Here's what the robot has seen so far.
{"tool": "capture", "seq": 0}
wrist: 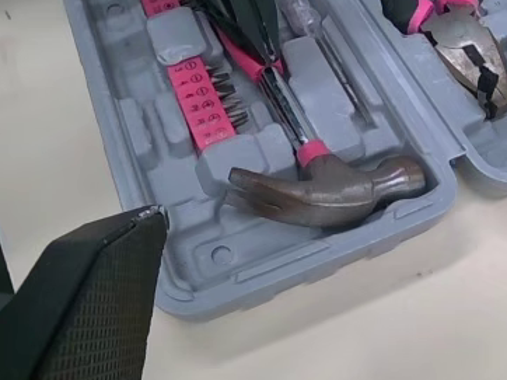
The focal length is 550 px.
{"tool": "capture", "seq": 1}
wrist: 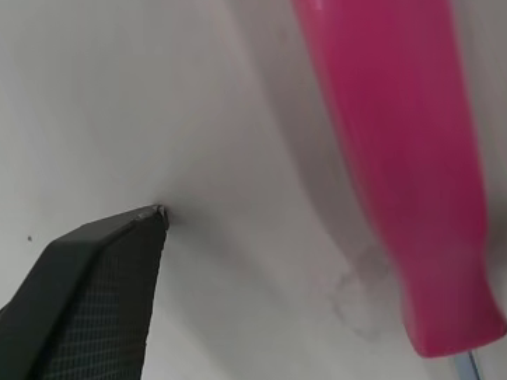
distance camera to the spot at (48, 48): 8 cm
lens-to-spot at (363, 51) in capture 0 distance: 23 cm
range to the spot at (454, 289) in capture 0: 20 cm
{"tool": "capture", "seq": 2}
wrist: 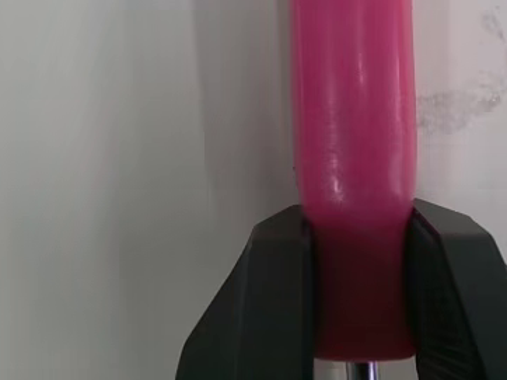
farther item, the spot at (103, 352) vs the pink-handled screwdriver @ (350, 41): The spot at (103, 352)
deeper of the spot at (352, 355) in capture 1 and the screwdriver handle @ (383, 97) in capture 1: The spot at (352, 355) in capture 1
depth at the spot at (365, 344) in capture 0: 19 cm
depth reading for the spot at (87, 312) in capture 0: 7 cm
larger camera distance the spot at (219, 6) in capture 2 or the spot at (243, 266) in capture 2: The spot at (219, 6) in capture 2
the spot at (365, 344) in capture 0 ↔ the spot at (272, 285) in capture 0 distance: 4 cm
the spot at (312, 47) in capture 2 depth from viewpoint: 8 cm
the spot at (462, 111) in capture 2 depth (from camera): 10 cm
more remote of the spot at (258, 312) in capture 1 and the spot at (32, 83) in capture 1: The spot at (258, 312) in capture 1
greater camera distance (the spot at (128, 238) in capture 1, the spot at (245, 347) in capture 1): The spot at (245, 347) in capture 1
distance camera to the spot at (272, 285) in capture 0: 19 cm
